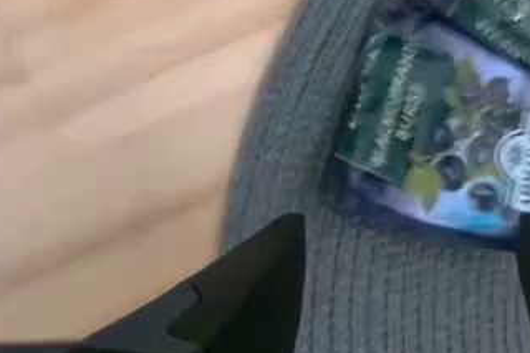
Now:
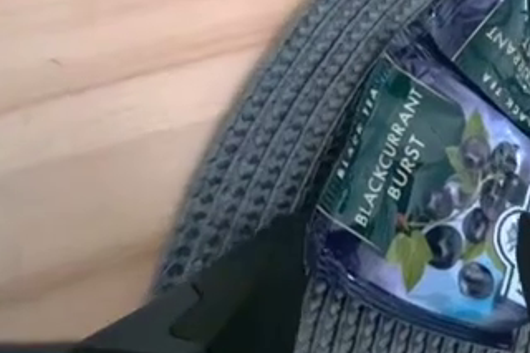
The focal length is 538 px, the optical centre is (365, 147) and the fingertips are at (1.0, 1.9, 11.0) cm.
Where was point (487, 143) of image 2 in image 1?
[479, 81]
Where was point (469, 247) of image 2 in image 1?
[473, 170]
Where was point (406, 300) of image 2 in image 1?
[428, 222]
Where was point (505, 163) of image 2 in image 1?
[498, 95]
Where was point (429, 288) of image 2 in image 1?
[445, 208]
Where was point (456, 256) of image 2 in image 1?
[463, 179]
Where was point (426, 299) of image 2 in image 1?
[444, 218]
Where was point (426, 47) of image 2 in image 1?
[416, 8]
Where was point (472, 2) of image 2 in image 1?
out of view
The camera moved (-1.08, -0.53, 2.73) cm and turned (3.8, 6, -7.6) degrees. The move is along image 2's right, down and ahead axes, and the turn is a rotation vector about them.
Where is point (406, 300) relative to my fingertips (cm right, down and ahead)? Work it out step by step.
Same point in image 1: (428, 222)
Lens distortion: small
Without the rotation = (428, 222) rotated by (-3.8, -6, 7.6) degrees = (359, 262)
Shift in x = 359 - 406 = -47 px
Pixels from centre = 359 - 365 = -6 px
Depth = (focal length * move right - pixels from centre * move ahead) / shift = (538 * (-1.08) - (-6) * 2.73) / (-47) = (-581.04 - (-16.38)) / (-47) = -564.66 / (-47) = 12.0 cm
Right of the camera = (x - centre x) * depth / focal length = (406 - 365) * 12.0 / 538 = 0.9 cm
Down from the camera = (y - centre y) * depth / focal length = (300 - 147) * 12.0 / 538 = 3.4 cm
From the fingertips = (right, down, depth) - fingertips = (0.9, 3.4, 12.0) - (1.0, 1.9, 11.0) = (-0.1, 1.5, 1.0) cm
Between the fingers? maybe
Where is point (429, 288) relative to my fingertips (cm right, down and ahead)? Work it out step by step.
Same point in image 1: (445, 208)
Lens distortion: small
Without the rotation = (445, 208) rotated by (-3.8, -6, 7.6) degrees = (378, 250)
Shift in x = 378 - 429 = -51 px
Pixels from centre = 378 - 365 = 13 px
Depth = (focal length * move right - pixels from centre * move ahead) / shift = (538 * (-1.08) - 13 * 2.73) / (-51) = (-581.04 - 35.49) / (-51) = -616.53 / (-51) = 12.1 cm
Right of the camera = (x - centre x) * depth / focal length = (429 - 365) * 12.1 / 538 = 1.4 cm
Down from the camera = (y - centre y) * depth / focal length = (288 - 147) * 12.1 / 538 = 3.2 cm
From the fingertips = (right, down, depth) - fingertips = (1.4, 3.2, 12.1) - (1.0, 1.9, 11.0) = (0.4, 1.3, 1.1) cm
Between the fingers? maybe
